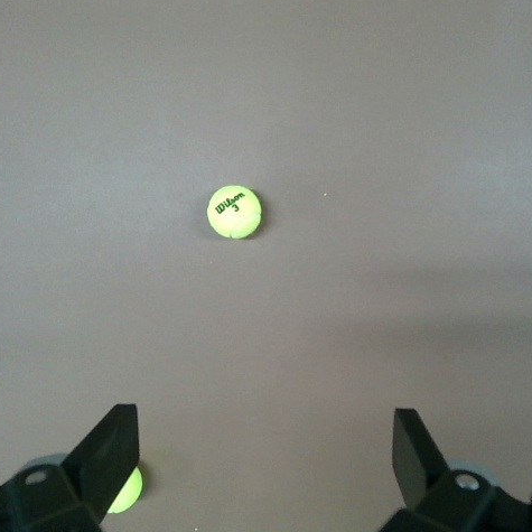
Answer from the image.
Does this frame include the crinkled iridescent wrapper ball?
no

